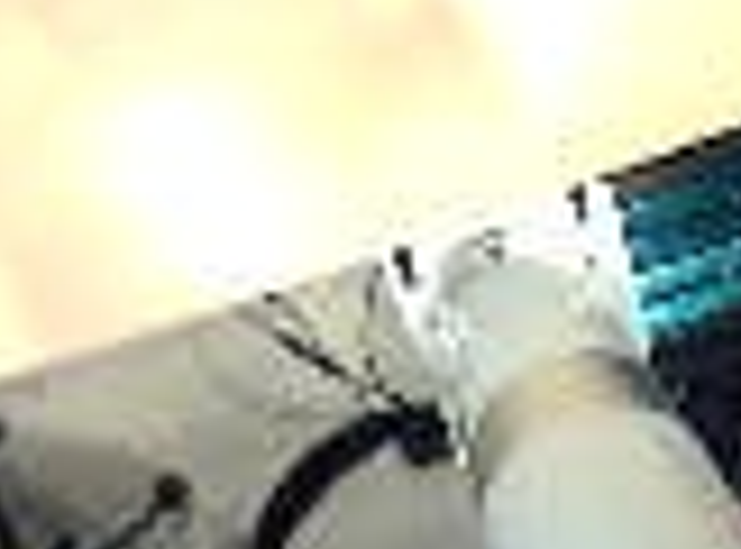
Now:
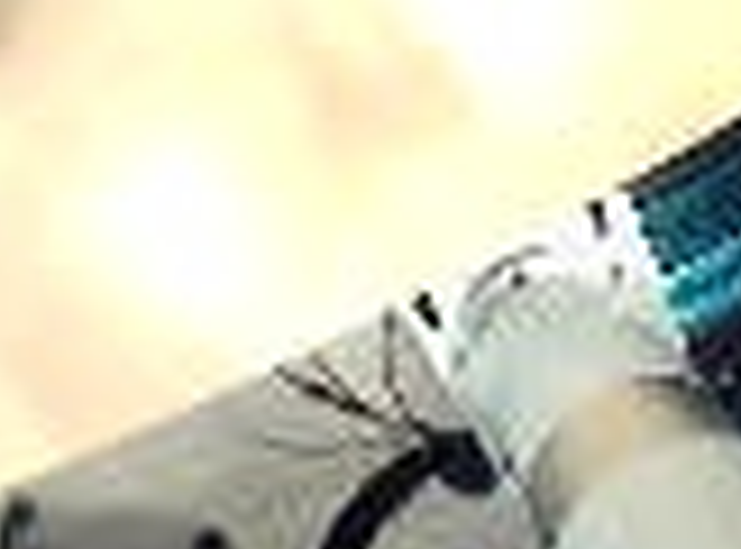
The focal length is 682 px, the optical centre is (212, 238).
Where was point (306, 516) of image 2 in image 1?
[265, 469]
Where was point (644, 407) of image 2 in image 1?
[593, 378]
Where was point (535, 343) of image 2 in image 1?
[502, 312]
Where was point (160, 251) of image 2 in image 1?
[165, 174]
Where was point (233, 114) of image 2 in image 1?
[252, 54]
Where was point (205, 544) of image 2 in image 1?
[165, 488]
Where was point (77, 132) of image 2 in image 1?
[104, 52]
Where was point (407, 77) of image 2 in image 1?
[419, 44]
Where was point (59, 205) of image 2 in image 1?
[77, 118]
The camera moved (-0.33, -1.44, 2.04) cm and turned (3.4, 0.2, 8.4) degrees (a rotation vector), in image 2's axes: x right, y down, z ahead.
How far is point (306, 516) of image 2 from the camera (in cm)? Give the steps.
In image 1: (265, 469)
Lens distortion: too large to triangulate
Depth by eye ≈ 130.0 cm
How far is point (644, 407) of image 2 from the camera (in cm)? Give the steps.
In image 1: (593, 378)
Lens distortion: too large to triangulate
Depth by eye ≈ 23.3 cm
